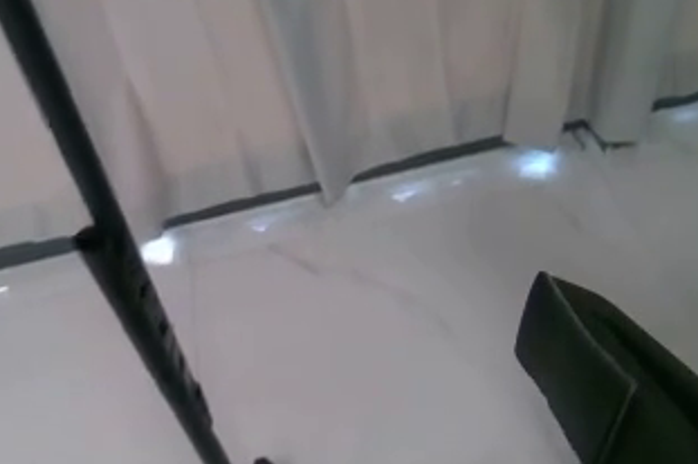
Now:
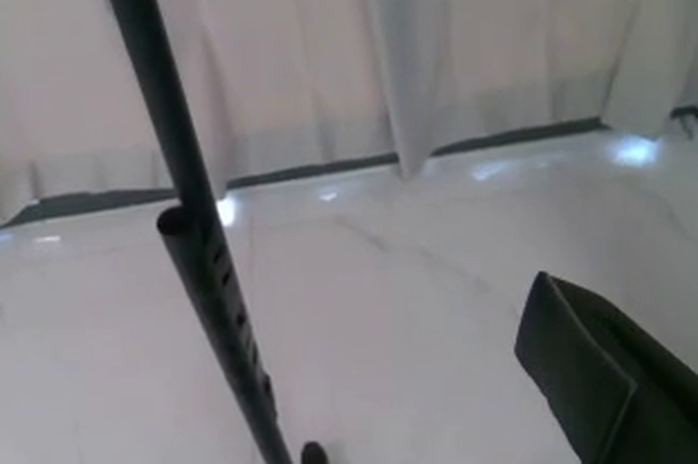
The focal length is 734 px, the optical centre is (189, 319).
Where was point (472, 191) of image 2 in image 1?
[393, 212]
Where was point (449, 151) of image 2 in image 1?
[368, 176]
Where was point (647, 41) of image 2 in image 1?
[532, 63]
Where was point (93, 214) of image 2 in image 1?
[38, 262]
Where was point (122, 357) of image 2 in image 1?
[75, 396]
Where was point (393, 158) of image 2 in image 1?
[316, 186]
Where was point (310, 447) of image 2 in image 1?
[260, 462]
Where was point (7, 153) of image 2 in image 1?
out of view
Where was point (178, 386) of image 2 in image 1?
[131, 419]
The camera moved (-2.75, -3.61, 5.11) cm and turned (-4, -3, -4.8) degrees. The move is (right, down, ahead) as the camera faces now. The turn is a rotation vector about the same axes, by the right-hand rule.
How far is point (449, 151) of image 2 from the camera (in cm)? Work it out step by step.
In image 1: (368, 176)
Lens distortion: small
Without the rotation = (368, 176) rotated by (4, 3, 4.8) degrees = (426, 137)
Shift in x = 426 - 449 = -23 px
Pixels from centre = 426 - 189 = 237 px
Depth = (focal length * move right - pixels from centre * move ahead) / shift = (734 * (-2.75) - 237 * 5.11) / (-23) = (-2018.5 - 1211.07) / (-23) = -3229.57 / (-23) = 140.4 cm
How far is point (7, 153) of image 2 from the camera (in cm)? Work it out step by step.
In image 1: out of view, so can't triangulate
Depth ~ 150.6 cm
